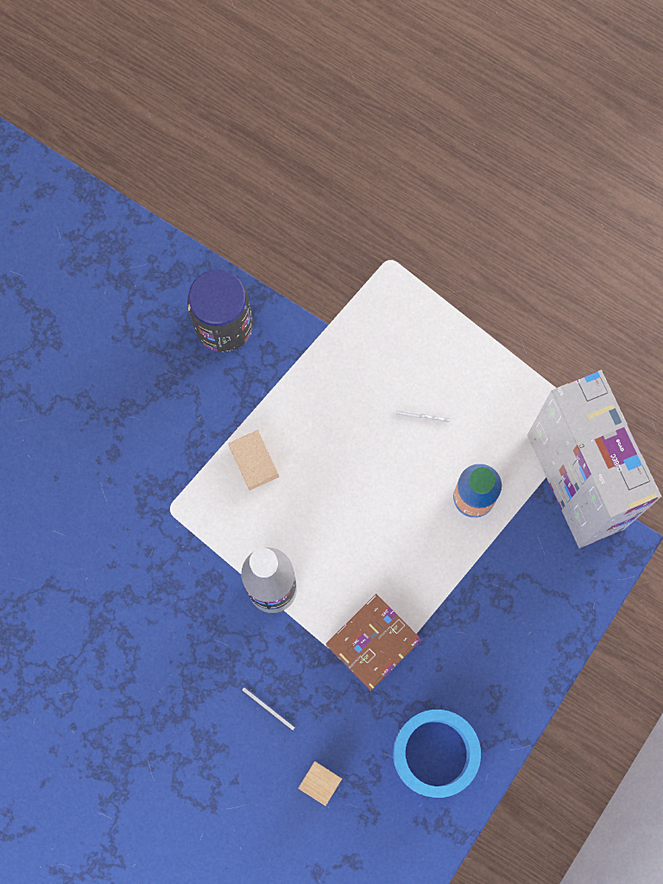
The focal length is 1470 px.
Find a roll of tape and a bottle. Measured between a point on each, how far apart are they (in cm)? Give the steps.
Roll of tape: at (469, 743), depth ≈ 172.1 cm
Bottle: at (269, 579), depth ≈ 162.1 cm
Difference in the image plane ≈ 30.6 cm
Depth difference = 172.1 - 162.1 = 10.0 cm
Straight-line distance = sqrt(difference in the image plane^2 + depth difference^2) = sqrt(30.6^2 + 10.0^2) = 32.2 cm
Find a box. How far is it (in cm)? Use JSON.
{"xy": [591, 459], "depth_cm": 162.1}
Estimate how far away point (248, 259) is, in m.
2.593
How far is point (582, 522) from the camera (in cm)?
174.8
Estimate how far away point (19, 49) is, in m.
2.687
